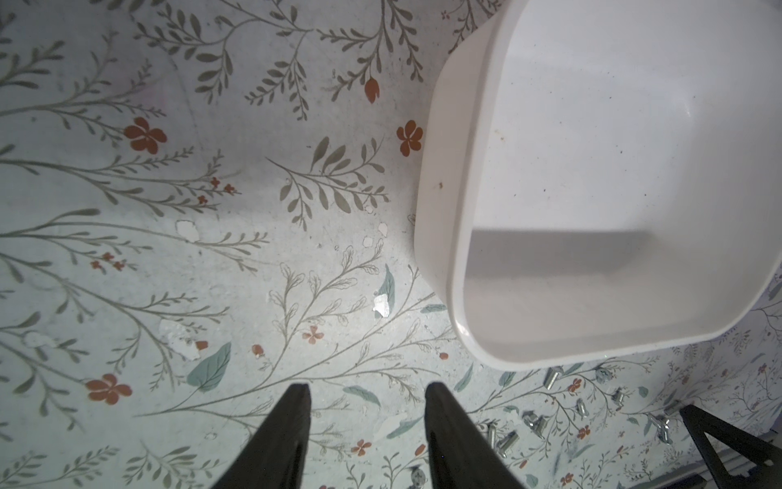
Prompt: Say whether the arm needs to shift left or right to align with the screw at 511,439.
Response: Right

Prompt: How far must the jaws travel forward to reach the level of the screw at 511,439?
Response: Approx. 8.4 cm

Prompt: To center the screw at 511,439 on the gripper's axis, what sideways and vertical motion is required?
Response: Right by 12.4 cm, down by 17.2 cm

